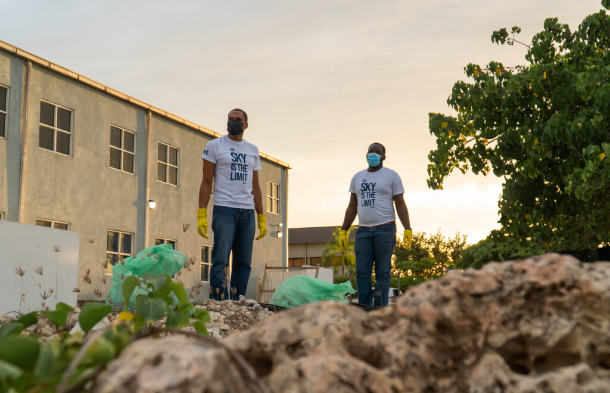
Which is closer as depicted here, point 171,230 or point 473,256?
point 171,230

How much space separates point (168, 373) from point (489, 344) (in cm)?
71

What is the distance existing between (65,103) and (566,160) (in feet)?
41.5

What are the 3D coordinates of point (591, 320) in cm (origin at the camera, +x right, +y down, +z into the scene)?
(62, 27, 128)

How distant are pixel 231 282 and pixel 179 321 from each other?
4462mm

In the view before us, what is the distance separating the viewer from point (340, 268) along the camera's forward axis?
45656 millimetres

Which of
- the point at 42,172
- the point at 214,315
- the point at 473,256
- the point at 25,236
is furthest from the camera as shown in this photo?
the point at 473,256

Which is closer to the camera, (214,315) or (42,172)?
(214,315)

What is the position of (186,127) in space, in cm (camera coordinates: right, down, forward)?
(-419, -245, 2083)

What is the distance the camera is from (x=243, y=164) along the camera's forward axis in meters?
6.32

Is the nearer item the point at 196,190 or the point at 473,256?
the point at 196,190

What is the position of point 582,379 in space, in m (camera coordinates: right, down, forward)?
(0.57, 0.38, 1.22)

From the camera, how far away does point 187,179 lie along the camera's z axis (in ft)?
68.8

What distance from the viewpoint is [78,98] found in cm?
1653

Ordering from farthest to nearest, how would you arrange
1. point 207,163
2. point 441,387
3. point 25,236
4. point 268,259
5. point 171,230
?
point 268,259 > point 171,230 > point 25,236 > point 207,163 > point 441,387

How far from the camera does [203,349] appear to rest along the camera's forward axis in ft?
3.34

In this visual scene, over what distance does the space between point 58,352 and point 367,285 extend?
5.50 metres

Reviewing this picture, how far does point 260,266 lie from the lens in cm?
2517

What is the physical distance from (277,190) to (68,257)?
1908cm

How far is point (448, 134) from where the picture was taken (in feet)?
40.9

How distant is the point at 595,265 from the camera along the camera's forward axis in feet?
4.55

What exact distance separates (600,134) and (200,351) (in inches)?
408

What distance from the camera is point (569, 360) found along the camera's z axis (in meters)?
1.28
